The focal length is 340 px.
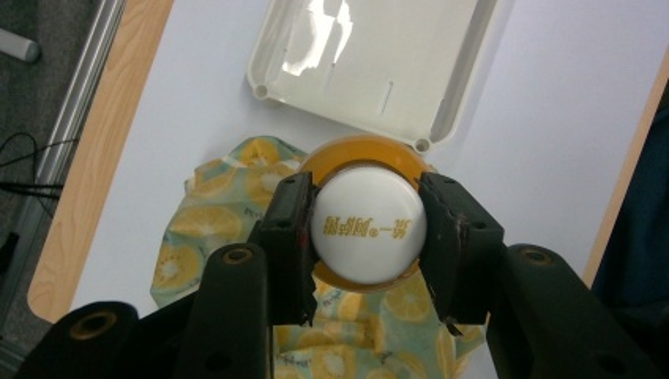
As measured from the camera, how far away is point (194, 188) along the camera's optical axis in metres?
0.273

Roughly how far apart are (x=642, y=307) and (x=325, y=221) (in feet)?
1.466

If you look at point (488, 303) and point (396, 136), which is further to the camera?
point (396, 136)

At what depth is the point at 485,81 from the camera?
1.114 feet

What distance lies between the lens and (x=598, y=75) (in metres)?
0.326

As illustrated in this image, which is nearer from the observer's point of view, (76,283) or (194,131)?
(194,131)

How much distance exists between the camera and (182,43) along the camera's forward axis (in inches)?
15.14

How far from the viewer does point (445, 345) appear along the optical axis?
0.275m

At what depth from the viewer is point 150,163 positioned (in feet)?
1.264

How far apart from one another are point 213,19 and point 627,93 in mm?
428

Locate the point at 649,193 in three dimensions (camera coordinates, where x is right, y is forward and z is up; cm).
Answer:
(33.0, 35.6, -0.4)

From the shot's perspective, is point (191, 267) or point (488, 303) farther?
point (191, 267)

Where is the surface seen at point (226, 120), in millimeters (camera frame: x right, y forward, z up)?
(-118, 375, 76)

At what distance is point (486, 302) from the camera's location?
3.06 inches

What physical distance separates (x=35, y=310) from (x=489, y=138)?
0.574 m

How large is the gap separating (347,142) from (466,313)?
0.231ft

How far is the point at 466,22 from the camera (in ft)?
1.118

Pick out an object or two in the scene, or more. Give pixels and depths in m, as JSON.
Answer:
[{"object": "small orange bottle", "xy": [366, 226], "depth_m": 0.093}]
